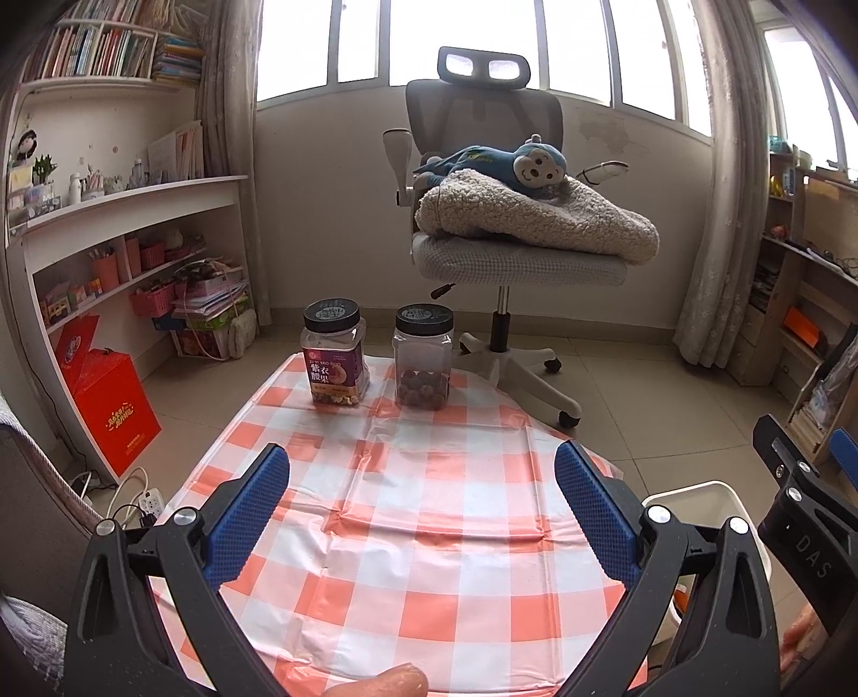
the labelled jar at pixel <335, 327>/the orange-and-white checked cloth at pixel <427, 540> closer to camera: The orange-and-white checked cloth.
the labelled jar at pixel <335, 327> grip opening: 9.5 centimetres.
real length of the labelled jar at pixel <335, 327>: 18.2 centimetres.
